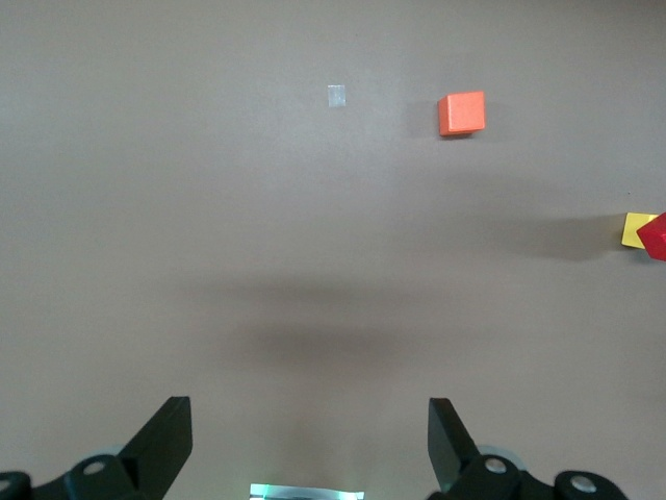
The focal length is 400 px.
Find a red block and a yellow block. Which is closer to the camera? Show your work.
Red block: at (461, 109), depth ≈ 54.1 cm
Yellow block: at (635, 221), depth ≈ 59.8 cm
Depths: 54.1 < 59.8
Closer to the camera: red block
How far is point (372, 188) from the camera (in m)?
0.60
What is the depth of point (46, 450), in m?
0.67
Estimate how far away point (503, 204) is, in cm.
60.7
